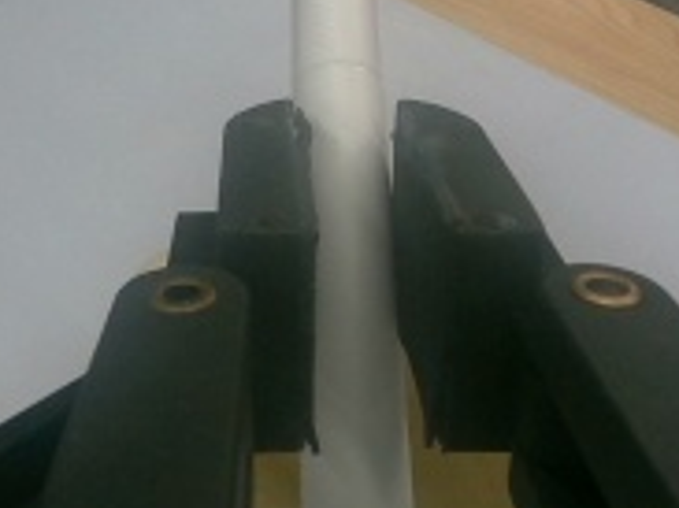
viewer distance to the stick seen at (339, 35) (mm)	108
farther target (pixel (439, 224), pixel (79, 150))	pixel (79, 150)
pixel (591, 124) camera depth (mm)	325
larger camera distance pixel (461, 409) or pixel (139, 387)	pixel (461, 409)
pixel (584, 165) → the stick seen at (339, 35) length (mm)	226
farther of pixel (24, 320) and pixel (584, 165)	pixel (584, 165)
